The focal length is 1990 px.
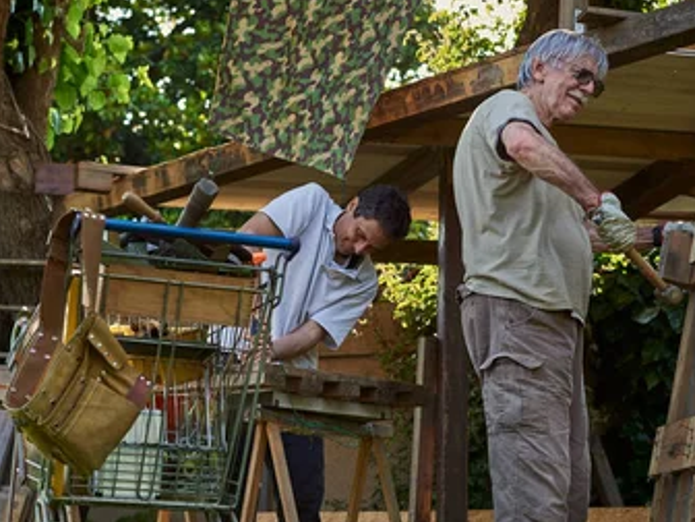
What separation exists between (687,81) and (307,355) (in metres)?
2.32

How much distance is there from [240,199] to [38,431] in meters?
5.82

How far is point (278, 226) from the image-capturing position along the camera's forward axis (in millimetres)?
6987

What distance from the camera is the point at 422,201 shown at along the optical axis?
436 inches

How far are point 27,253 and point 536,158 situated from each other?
16.7 feet

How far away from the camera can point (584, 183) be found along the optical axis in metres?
5.69

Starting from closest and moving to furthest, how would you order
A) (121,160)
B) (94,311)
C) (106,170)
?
(94,311) < (106,170) < (121,160)

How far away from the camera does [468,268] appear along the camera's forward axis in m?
6.11

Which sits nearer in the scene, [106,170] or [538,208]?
[538,208]

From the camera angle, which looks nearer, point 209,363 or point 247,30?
point 209,363

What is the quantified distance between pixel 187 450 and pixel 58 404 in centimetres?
69

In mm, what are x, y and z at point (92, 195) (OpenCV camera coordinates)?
(-1305, -333, 10177)

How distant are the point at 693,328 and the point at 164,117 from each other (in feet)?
52.7

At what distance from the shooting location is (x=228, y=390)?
19.4 feet

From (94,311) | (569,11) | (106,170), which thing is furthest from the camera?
(106,170)

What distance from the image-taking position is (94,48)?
11725 mm

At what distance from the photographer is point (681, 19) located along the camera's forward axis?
7325 mm

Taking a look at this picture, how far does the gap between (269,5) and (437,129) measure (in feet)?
3.03

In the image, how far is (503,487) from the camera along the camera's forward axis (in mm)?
5812

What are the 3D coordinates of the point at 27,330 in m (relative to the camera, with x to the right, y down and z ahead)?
(-0.95, 0.21, 5.90)

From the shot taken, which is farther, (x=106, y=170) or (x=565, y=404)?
(x=106, y=170)

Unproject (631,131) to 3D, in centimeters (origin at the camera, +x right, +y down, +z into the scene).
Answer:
(134, -61, 933)

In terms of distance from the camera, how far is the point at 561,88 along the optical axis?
613cm
